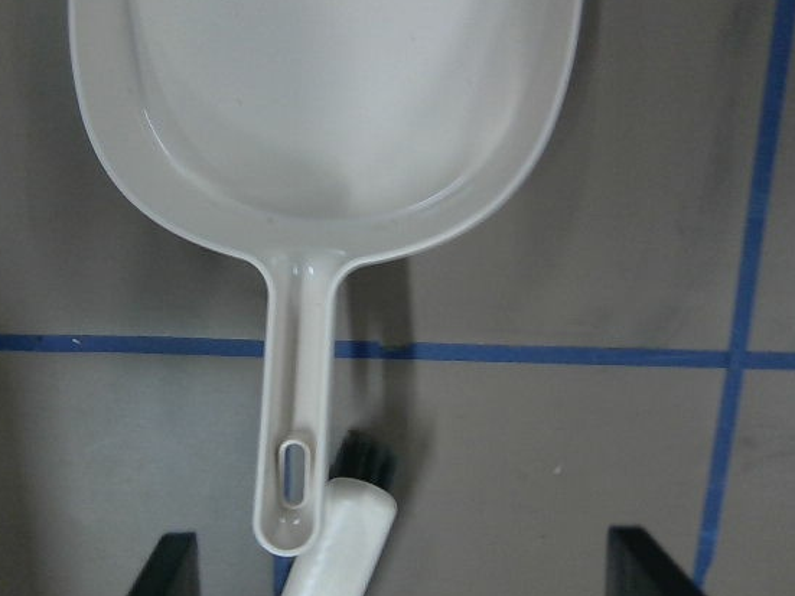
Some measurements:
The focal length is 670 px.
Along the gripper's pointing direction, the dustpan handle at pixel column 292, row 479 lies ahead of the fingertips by 150 millimeters.
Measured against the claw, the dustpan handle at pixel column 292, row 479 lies left.
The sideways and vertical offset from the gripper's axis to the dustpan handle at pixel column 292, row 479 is 41 millimeters to the left and 40 millimeters down.
